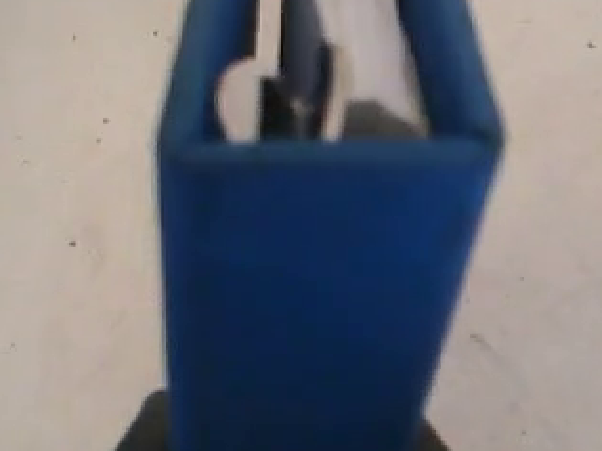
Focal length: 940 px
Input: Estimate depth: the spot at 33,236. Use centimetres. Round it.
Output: That's 37 centimeters.
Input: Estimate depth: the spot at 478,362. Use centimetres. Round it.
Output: That's 27 centimeters.
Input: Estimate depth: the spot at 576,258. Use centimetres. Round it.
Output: That's 28 centimeters.
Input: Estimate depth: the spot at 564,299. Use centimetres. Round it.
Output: That's 27 centimeters.
